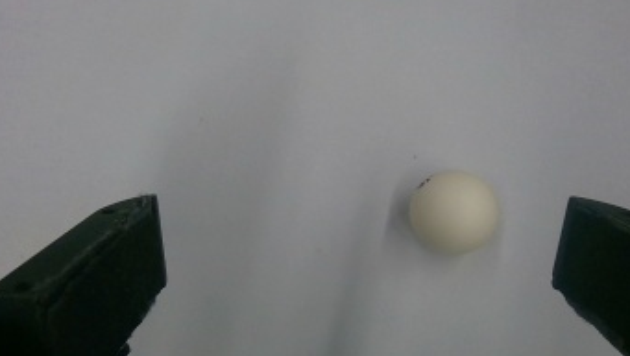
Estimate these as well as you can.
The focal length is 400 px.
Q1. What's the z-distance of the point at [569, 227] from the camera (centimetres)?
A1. 8.5cm

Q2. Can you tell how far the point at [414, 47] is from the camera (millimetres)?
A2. 244mm

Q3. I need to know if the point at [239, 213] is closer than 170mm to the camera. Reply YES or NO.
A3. NO

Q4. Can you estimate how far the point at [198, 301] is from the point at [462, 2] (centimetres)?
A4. 23.7cm

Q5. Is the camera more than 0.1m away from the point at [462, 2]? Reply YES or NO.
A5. YES

